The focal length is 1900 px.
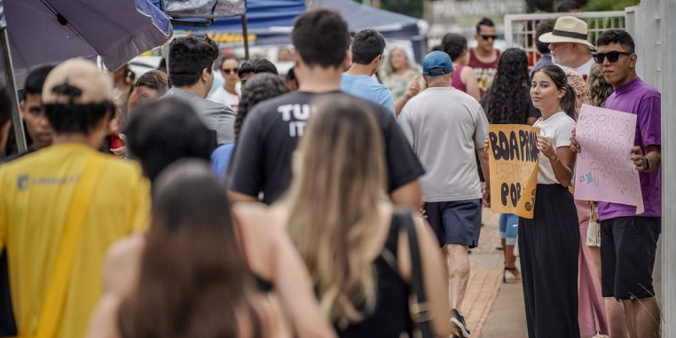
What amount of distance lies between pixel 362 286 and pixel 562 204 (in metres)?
6.75

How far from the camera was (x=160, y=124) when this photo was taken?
19.7 ft

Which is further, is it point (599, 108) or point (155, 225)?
point (599, 108)

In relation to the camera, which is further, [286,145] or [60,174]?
[286,145]

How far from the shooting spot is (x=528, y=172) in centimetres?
1277

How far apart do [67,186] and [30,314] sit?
0.54 meters

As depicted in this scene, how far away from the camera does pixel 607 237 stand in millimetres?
11914

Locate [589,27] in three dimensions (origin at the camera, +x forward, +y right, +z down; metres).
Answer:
(22.50, 2.98, -1.67)

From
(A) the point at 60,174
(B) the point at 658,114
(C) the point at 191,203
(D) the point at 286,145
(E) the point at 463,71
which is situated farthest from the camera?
(E) the point at 463,71

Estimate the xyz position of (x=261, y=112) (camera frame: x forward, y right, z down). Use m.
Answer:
(8.09, -0.33, -0.24)

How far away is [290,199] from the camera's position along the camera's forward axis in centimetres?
604

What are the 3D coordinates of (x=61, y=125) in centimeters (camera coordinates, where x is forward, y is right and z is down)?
(700, -102, -16)

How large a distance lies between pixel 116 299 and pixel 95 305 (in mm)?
1650

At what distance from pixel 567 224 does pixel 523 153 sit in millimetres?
649

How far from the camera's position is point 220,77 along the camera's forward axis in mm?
28579

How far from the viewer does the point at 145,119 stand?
19.9ft

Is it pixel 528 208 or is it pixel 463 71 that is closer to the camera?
pixel 528 208

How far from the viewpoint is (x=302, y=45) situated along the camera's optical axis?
8.11 meters

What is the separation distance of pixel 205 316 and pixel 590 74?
8.96m

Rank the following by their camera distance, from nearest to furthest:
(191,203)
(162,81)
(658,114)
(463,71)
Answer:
(191,203) → (658,114) → (162,81) → (463,71)

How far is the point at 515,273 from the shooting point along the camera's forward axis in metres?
18.2

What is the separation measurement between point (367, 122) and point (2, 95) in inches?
91.6

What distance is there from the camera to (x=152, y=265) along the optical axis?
492cm
